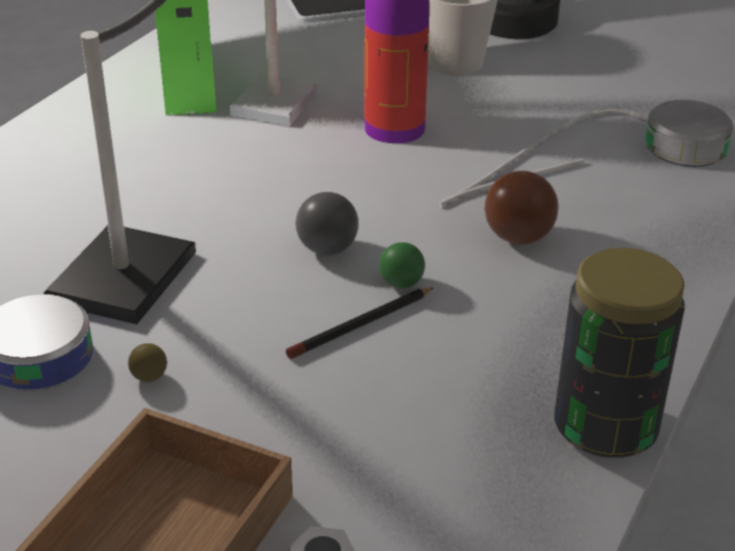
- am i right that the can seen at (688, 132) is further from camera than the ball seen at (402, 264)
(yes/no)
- Yes.
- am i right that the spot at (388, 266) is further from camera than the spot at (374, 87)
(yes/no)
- No.
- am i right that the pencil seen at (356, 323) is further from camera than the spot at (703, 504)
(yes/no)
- No.
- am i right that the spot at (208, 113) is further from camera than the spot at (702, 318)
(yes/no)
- Yes.
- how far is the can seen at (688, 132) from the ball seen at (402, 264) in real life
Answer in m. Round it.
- About 0.37 m apart.
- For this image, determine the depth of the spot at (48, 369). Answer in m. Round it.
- Maybe 0.92 m.
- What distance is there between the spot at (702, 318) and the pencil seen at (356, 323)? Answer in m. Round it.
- Straight line: 0.29 m.
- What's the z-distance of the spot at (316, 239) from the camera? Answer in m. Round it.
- It's roughly 1.05 m from the lens.
